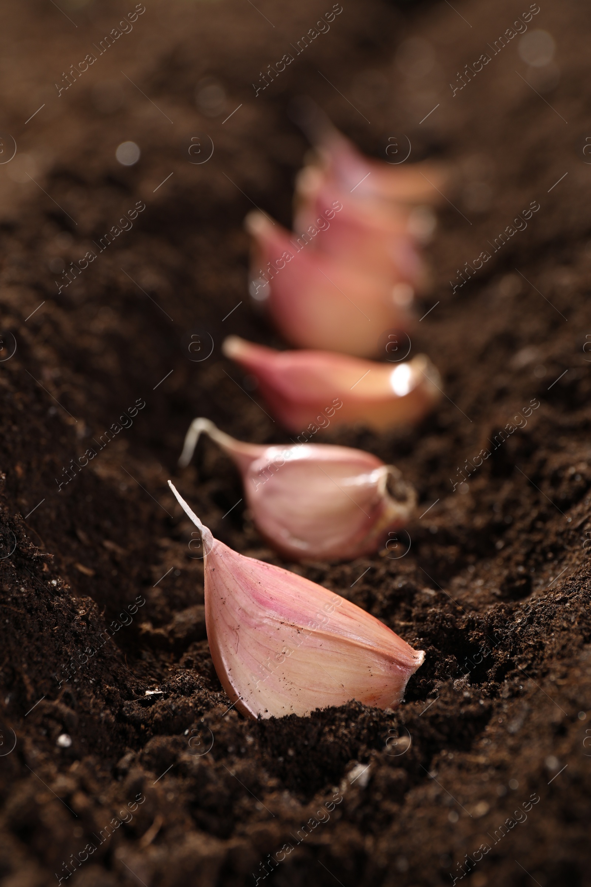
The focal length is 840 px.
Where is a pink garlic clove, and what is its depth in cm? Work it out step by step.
Pixel: (294, 639)
Opposite edges: (168, 482), (400, 699)
Size in the image = √((400 − 168)² + (699 − 482)²) = 318 px
Actual size ≈ 3.8 cm
Distance from the camera = focal length × actual size / size in the image = 840 × 3.8 / 318 = 10.0 cm
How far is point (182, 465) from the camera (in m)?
0.14
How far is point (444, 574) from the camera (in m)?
0.12
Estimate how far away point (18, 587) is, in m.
0.10
